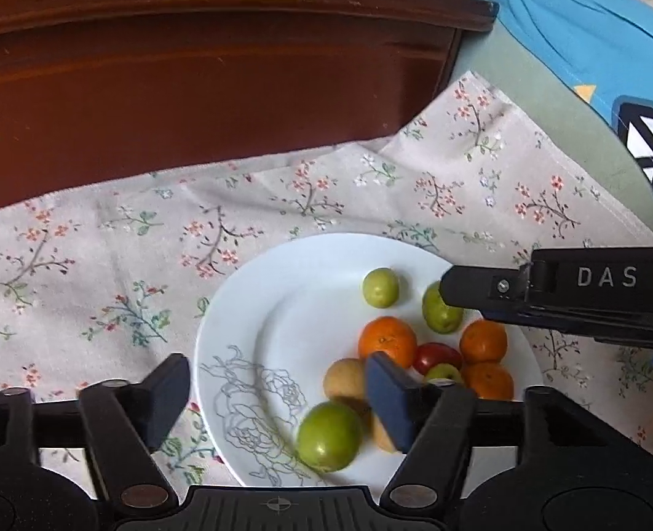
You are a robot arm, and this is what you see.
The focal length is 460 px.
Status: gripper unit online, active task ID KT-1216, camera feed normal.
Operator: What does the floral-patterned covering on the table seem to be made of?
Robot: It seems to be made of fabric.
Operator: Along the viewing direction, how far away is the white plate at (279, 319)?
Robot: Estimated at 264mm.
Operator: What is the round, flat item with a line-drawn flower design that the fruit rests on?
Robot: It is a plate.
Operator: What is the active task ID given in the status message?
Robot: The active task ID is KT-1216.
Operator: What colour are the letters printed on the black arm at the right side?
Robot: The letters are white.
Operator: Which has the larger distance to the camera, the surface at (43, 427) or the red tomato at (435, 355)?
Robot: That would be the red tomato at (435, 355).
